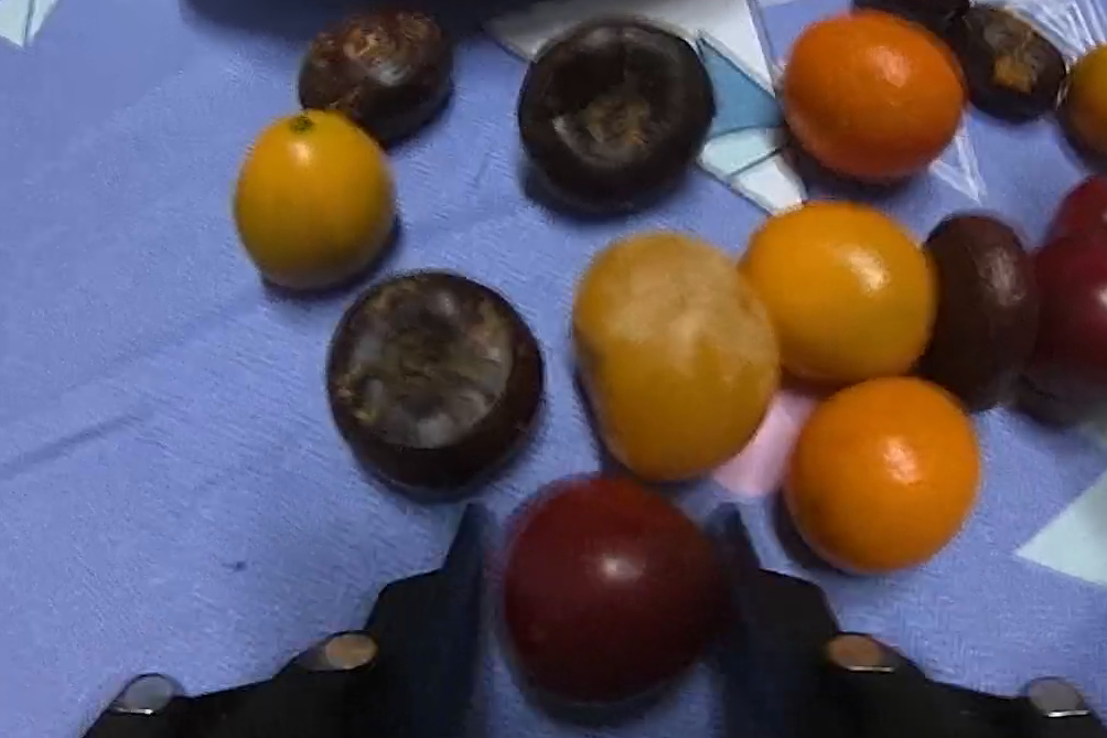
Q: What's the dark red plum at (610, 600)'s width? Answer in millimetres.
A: Something like 35mm.
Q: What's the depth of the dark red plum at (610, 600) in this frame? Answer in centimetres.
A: Maybe 9.4cm.
